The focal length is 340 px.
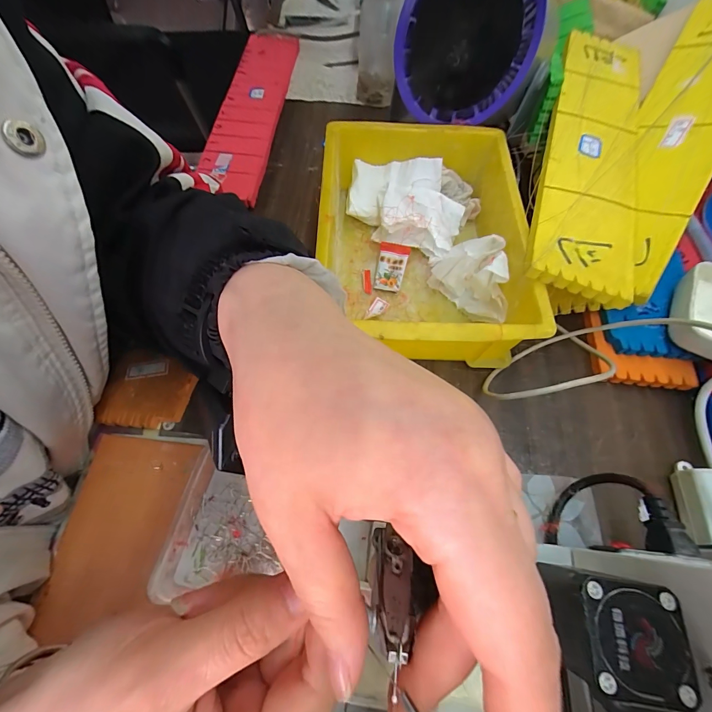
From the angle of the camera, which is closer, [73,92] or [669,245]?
[73,92]

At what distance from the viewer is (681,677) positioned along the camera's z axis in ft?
0.444

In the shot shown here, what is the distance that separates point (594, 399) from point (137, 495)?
1.270ft

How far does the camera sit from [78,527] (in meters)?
0.250

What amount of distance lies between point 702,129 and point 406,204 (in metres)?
0.279

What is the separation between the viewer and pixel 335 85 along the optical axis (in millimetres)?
501

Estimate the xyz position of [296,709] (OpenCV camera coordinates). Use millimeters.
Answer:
(-19, 115, 110)

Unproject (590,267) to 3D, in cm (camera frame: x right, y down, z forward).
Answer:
(18.1, -6.9, 26.1)

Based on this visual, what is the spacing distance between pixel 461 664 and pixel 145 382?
0.289 metres

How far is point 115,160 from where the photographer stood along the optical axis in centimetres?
19.9

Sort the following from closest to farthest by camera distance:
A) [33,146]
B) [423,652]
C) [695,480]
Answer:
[423,652]
[33,146]
[695,480]

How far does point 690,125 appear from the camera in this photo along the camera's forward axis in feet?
1.059

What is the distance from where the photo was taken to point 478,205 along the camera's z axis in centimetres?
37.0

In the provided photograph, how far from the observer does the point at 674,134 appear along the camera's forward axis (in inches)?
12.78

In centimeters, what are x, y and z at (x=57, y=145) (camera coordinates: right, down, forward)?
(-13.6, -9.6, 15.4)

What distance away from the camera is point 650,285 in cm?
28.5

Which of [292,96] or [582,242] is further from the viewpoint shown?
[292,96]

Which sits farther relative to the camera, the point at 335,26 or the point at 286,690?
the point at 335,26

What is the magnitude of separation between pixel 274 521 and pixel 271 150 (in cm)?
45.9

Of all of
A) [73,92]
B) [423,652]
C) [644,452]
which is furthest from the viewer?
[644,452]

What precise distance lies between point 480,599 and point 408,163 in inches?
15.72

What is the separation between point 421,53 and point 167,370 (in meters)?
0.412

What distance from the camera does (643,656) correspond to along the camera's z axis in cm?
13.8
